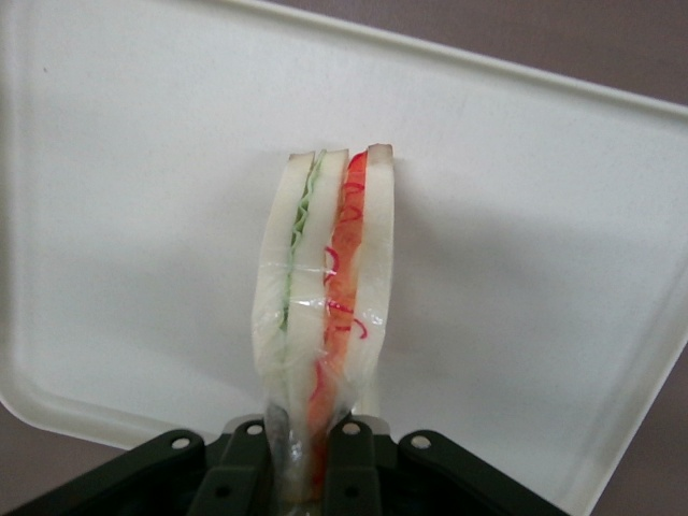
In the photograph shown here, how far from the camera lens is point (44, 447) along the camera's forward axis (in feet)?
0.933

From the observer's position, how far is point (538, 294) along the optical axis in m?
0.224

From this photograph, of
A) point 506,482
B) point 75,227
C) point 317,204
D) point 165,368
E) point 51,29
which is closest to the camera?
point 506,482

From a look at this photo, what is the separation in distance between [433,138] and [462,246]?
0.058m

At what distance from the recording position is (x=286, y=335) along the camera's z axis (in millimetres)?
129

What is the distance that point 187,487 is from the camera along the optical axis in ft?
0.345

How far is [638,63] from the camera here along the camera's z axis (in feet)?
0.619

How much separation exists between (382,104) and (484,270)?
10.0 centimetres

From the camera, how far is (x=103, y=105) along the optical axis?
211 mm

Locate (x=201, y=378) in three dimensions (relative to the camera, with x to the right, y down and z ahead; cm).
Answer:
(-9.0, 7.1, 25.6)

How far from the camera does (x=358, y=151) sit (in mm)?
209

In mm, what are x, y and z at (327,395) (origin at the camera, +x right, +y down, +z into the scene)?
(-6, 40, 126)

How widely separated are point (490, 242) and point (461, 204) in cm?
2.6

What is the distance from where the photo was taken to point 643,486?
0.841 ft

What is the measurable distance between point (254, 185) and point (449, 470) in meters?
0.167

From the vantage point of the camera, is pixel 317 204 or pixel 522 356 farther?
pixel 522 356

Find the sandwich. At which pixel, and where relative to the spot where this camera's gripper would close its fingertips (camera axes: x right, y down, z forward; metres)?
(326, 290), offset (0.005, -0.044, -0.029)

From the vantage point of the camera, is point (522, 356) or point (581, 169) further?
point (522, 356)
